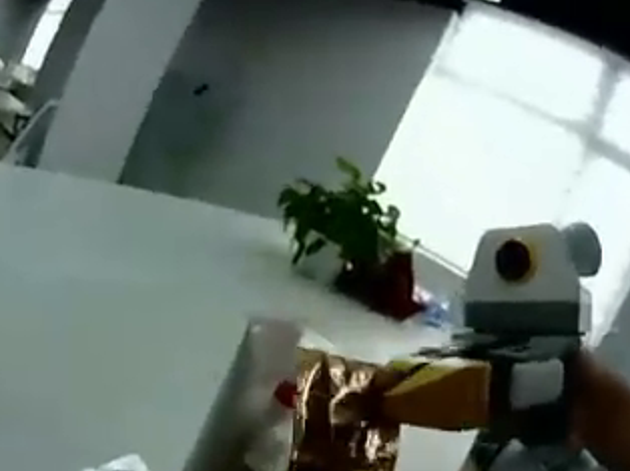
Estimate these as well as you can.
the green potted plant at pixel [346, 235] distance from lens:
1.163 m.
